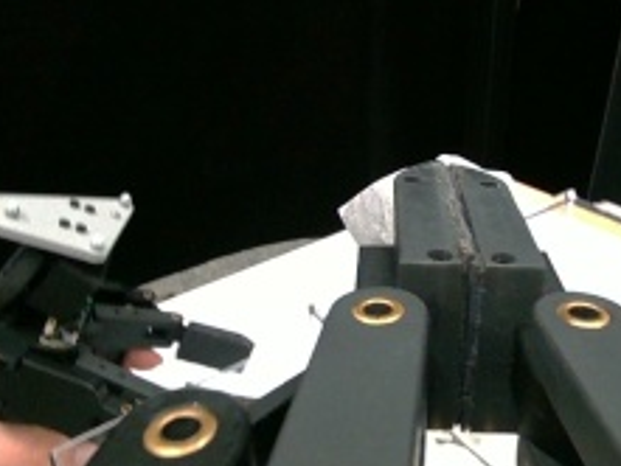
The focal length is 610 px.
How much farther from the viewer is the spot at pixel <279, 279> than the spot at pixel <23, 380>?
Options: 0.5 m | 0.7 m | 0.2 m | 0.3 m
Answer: 0.2 m
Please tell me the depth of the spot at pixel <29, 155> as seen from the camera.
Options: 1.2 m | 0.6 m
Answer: 1.2 m
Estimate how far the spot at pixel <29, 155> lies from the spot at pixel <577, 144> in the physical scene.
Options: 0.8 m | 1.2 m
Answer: 1.2 m
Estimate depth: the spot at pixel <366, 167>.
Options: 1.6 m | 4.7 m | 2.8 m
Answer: 1.6 m
